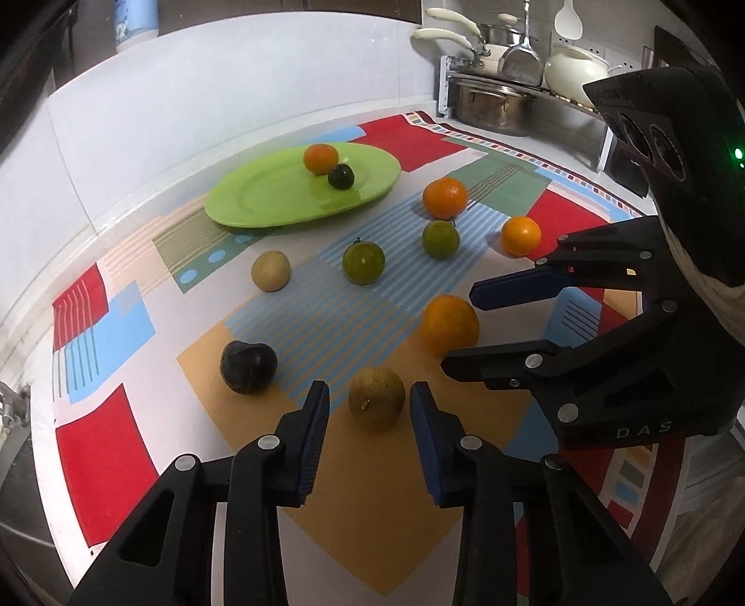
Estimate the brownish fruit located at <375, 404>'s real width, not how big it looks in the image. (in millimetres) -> Approx. 25 millimetres
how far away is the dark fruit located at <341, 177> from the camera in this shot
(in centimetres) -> Approx. 26.2 centimetres
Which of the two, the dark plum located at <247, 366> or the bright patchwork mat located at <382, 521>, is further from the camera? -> The dark plum
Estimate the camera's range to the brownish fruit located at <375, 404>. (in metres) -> Approx. 0.116 metres
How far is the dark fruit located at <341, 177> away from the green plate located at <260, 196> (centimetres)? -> Approx. 9.5 centimetres
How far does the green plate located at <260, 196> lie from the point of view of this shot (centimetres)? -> Approx. 28.0 centimetres
